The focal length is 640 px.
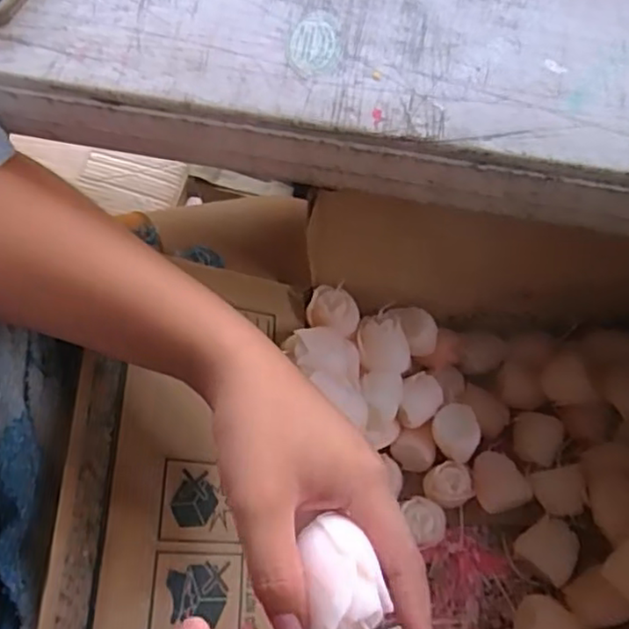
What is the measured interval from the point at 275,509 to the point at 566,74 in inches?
9.27

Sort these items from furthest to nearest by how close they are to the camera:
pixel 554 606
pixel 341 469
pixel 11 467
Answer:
pixel 554 606
pixel 11 467
pixel 341 469

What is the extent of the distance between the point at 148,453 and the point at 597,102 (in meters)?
0.309

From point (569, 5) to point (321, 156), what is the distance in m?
0.148

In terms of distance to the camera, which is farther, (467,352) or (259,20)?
(467,352)

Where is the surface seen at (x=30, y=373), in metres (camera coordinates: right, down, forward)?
(-0.171, 0.035, 0.384)

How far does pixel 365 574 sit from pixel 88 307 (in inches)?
6.66

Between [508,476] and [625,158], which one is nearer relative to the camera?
[625,158]

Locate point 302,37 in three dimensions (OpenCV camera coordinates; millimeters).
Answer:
(-6, -134, 298)

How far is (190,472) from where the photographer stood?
0.402 metres

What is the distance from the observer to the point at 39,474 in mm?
378

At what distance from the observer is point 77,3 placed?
29.7 centimetres

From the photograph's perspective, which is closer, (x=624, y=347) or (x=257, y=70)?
(x=257, y=70)

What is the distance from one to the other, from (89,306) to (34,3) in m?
0.151

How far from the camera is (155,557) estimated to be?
1.244ft

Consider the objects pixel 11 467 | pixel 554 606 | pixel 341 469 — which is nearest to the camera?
pixel 341 469

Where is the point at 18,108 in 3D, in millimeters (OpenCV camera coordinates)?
(-146, -101, 301)

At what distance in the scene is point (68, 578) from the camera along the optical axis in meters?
0.352

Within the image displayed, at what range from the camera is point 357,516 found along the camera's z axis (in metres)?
0.276

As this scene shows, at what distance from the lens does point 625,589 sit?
1.520ft

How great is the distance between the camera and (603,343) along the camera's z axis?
53.4 cm

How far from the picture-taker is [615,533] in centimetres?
48.1

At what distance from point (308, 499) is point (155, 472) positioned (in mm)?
149
